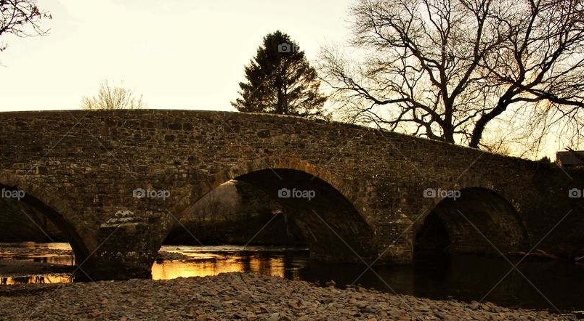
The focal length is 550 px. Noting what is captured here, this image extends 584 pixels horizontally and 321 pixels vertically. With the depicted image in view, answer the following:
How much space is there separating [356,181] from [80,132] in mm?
6706

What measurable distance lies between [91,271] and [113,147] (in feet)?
8.28

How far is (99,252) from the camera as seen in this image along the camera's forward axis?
10.8m

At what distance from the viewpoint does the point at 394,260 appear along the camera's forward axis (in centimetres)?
1486

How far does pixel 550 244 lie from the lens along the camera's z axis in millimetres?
18612

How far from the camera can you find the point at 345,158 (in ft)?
45.4

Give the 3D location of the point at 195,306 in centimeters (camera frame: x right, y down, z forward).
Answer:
(-135, 203, 766)

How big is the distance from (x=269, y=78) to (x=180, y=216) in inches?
637

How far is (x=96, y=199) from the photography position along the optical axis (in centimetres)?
1095

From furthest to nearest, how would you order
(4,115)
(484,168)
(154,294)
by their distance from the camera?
1. (484,168)
2. (4,115)
3. (154,294)

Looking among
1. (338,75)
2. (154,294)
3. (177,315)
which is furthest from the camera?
(338,75)

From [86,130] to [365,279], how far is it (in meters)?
6.83

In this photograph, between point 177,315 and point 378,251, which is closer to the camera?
point 177,315

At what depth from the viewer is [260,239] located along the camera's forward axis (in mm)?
24167

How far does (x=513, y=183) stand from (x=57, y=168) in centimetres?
1360

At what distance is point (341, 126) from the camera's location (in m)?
13.8

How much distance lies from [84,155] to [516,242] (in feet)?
48.0

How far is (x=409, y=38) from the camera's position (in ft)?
67.8

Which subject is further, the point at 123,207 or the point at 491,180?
the point at 491,180

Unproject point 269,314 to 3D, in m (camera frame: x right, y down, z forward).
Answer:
(-0.28, 1.96, 7.01)

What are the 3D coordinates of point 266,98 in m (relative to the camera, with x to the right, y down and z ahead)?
(-1.26, -3.04, 27.11)

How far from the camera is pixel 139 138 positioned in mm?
11362

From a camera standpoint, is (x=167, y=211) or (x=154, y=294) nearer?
(x=154, y=294)
